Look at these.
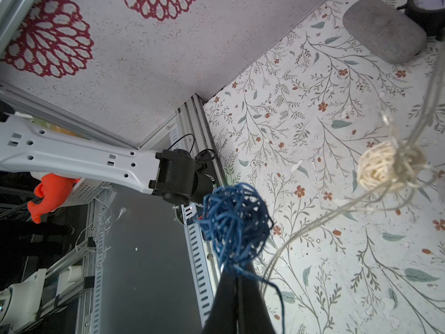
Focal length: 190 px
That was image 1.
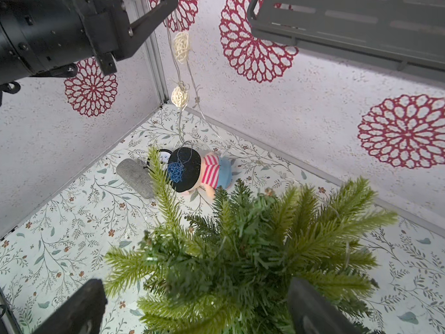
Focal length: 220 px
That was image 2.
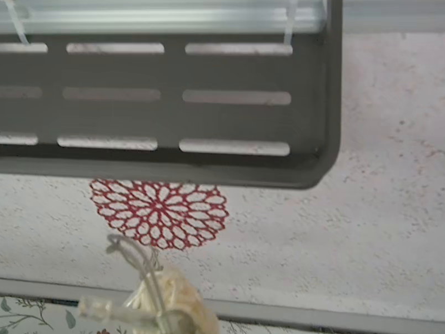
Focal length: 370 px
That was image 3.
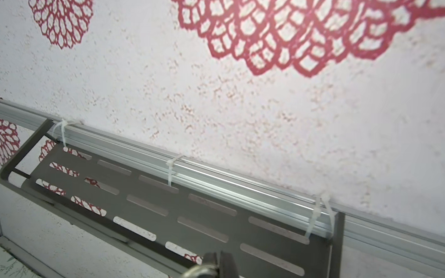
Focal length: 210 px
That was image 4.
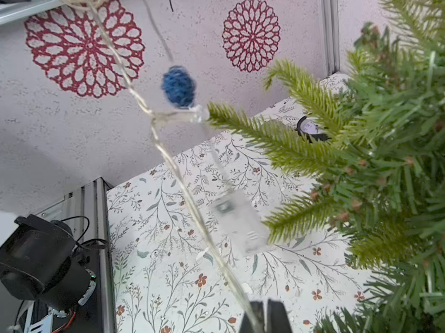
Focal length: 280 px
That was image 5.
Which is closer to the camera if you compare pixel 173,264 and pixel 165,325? Pixel 165,325
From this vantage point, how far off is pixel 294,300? 37.4 cm
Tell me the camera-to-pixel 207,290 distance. 43.5 cm
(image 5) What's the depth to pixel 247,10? 69.4 cm
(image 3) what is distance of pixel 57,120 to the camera 26.7 cm
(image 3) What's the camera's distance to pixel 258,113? 25.5 cm
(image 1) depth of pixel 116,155 29.7 cm
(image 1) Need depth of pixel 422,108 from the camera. 26.1 cm
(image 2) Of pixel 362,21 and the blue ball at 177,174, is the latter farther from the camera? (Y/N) Y
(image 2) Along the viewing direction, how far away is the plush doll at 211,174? 56.5 cm
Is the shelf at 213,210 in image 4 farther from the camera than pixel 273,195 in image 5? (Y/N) N
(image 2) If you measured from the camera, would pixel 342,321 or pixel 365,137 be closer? Pixel 342,321
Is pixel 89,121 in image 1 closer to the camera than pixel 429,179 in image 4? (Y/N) N
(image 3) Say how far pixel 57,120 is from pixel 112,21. 7.8 cm
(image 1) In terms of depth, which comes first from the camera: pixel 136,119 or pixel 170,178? Pixel 170,178
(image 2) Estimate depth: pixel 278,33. 40.0 cm
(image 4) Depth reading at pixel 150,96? 33.0 cm
